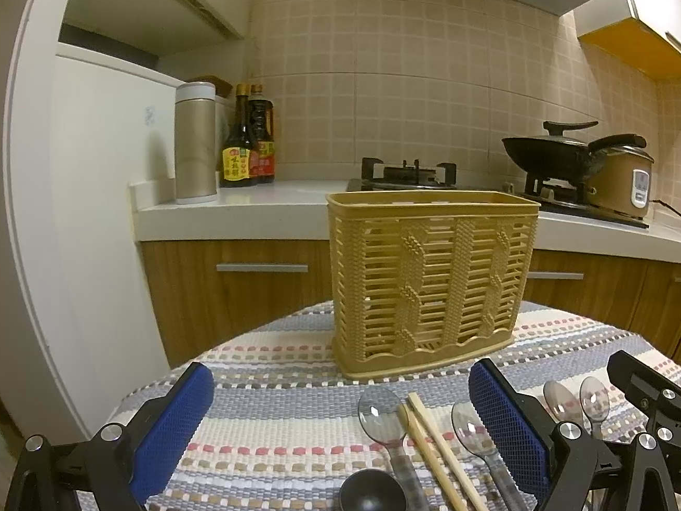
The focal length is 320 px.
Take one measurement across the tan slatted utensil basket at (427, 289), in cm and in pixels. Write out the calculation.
Real size ≈ 16.4 cm
Opposite edges: (431, 189), (438, 366)
Apparent size = sqrt((438 - 431)^2 + (366 - 189)^2) = 177 px
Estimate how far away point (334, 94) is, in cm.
88.9
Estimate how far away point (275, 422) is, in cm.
21.8
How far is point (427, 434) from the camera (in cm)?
20.3
